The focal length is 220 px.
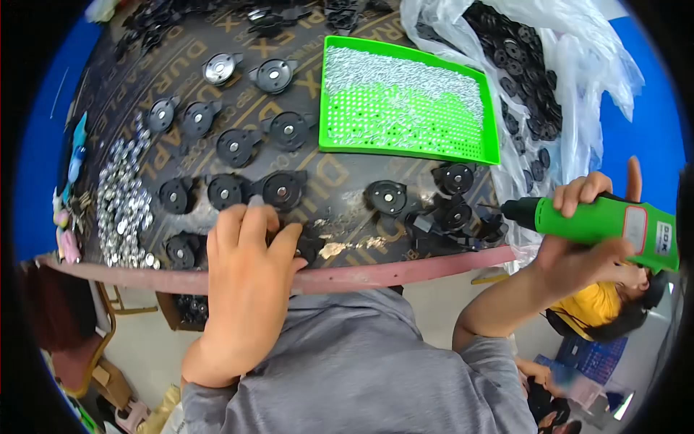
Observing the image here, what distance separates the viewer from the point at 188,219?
218 mm

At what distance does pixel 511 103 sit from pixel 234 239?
0.48 meters

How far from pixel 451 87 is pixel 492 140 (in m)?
0.10

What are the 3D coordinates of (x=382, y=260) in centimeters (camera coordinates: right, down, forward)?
(3.5, 5.1, 27.4)

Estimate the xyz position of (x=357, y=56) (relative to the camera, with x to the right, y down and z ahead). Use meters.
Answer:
(0.003, -0.205, 0.225)

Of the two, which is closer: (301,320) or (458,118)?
(458,118)

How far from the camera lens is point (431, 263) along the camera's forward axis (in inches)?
11.17

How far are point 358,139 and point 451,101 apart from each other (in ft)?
0.52

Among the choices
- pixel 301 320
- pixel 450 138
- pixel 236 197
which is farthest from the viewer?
pixel 301 320

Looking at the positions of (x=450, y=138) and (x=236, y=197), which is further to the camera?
(x=450, y=138)

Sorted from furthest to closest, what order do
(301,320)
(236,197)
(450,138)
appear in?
1. (301,320)
2. (450,138)
3. (236,197)

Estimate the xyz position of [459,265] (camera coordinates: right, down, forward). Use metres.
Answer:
(0.153, 0.068, 0.294)

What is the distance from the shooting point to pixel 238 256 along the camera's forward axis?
5.89 inches

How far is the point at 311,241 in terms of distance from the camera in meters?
0.24

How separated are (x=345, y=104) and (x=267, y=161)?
113mm

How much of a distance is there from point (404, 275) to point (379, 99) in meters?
0.22

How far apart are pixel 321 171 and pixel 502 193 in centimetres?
27.4

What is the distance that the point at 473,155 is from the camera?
27.9cm

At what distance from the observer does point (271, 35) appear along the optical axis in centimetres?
21.6

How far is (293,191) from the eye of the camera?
22.9 centimetres

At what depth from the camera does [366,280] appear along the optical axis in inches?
10.19

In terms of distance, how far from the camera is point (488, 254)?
30.2 centimetres

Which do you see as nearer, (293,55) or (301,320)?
(293,55)
